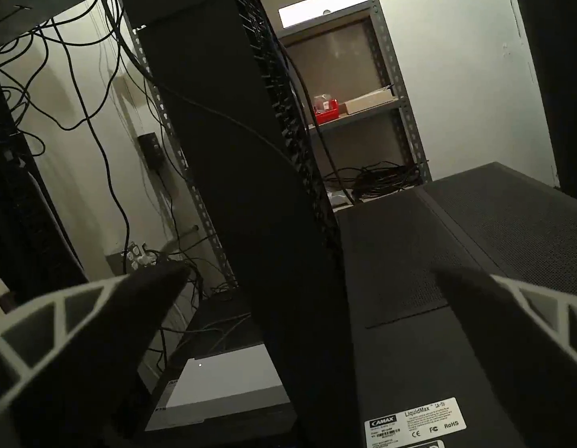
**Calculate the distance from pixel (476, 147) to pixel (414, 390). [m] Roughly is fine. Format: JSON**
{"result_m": 1.7}

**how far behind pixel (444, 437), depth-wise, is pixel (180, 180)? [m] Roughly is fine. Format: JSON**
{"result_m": 1.7}

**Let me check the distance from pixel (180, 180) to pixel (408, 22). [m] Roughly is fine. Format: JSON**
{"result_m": 1.3}

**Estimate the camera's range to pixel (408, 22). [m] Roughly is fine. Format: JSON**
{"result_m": 1.6}

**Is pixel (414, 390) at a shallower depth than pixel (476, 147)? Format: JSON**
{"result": true}

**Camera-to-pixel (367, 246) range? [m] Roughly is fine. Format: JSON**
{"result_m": 0.6}

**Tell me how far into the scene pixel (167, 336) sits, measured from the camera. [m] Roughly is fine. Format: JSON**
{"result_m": 1.4}

